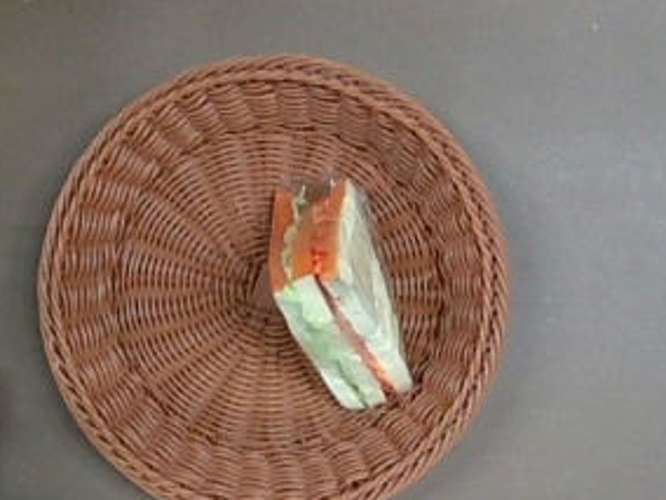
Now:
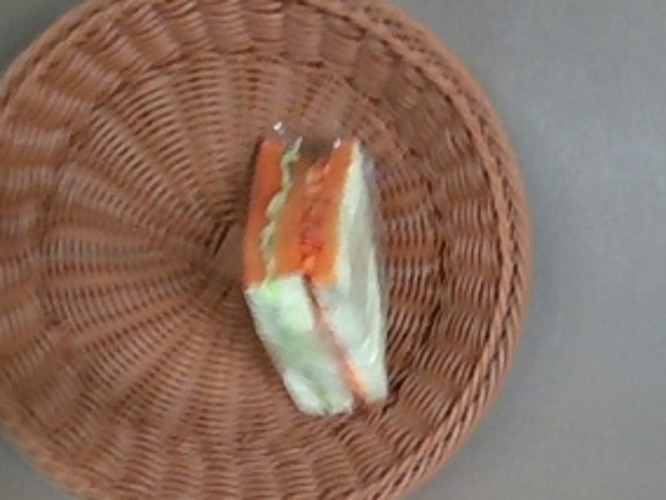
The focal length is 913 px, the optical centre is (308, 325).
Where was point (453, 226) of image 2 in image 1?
[442, 236]
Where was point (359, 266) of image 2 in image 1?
[363, 270]
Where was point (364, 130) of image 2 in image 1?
[357, 172]
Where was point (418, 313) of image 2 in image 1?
[427, 313]
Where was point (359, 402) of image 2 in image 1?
[389, 390]
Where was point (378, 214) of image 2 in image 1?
[377, 235]
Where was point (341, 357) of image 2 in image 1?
[362, 346]
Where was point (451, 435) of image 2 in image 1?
[467, 403]
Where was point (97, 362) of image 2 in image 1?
[173, 393]
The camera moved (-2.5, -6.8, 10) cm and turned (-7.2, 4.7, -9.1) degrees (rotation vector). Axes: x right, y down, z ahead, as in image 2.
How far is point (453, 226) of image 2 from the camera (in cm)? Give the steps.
In image 1: (442, 236)
Lens distortion: small
With the camera's turn undone = (442, 236) rotated by (7.2, -4.7, 9.1) degrees = (390, 137)
Shift in y = 137 - 226 = -89 px
Pixels from centre = 137 - 325 = -188 px
Depth = (focal length · move down - pixels from centre · move ahead) / shift = (913 · (-6.8) - (-188) · 10) / (-89) = (-6208.4 - (-1880)) / (-89) = -4328.4 / (-89) = 48.6 cm
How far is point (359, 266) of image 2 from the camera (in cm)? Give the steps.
In image 1: (363, 270)
Lens distortion: small
With the camera's turn undone = (363, 270) rotated by (7.2, -4.7, 9.1) degrees = (306, 158)
Shift in y = 158 - 266 = -108 px
Pixels from centre = 158 - 325 = -167 px
Depth = (focal length · move down - pixels from centre · move ahead) / shift = (913 · (-6.8) - (-167) · 10) / (-108) = (-6208.4 - (-1670)) / (-108) = -4538.4 / (-108) = 42.0 cm
